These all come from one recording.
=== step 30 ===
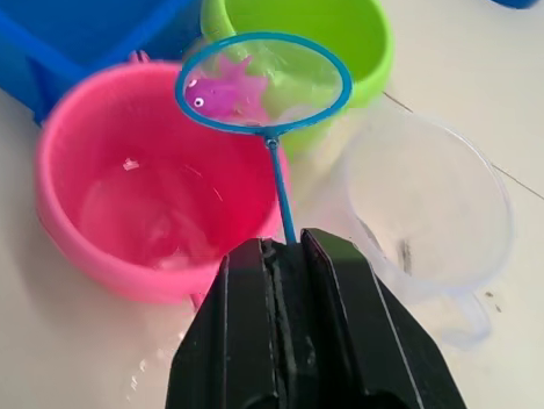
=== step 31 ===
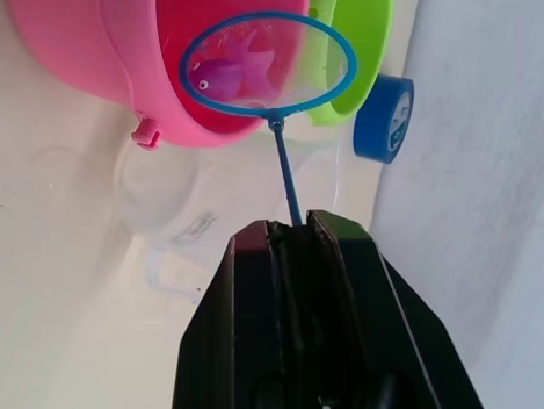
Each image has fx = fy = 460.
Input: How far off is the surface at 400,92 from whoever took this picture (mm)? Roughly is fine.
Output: ~584 mm
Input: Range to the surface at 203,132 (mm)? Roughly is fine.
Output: ~181 mm
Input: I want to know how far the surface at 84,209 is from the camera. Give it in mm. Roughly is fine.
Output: ~267 mm
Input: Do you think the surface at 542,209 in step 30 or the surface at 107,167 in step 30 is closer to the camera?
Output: the surface at 107,167 in step 30
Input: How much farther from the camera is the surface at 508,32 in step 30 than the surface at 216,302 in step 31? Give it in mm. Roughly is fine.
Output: 426 mm
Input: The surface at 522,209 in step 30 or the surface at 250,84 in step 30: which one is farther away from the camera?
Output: the surface at 522,209 in step 30
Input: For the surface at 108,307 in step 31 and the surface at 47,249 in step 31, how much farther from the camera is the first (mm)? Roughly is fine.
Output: ~56 mm
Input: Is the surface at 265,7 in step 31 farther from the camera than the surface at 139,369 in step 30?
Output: no
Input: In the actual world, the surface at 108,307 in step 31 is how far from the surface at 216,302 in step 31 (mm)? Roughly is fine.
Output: ~270 mm
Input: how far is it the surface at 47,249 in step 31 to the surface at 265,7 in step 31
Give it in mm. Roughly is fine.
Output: ~175 mm
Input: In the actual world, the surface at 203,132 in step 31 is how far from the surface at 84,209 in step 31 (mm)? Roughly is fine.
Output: ~125 mm
